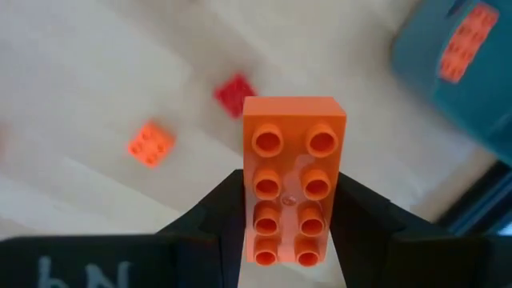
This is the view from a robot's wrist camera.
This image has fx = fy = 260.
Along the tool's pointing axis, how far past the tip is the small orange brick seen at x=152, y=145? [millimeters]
~125 millimeters
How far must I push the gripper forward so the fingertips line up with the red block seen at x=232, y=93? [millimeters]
~135 millimeters
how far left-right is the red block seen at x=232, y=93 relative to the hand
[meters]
0.031 meters to the left
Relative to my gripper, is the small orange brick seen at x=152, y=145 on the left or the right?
left
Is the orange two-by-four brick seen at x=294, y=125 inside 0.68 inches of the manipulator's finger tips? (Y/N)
N
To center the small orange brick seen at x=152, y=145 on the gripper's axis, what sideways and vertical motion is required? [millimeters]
105 millimeters to the left, 29 millimeters down
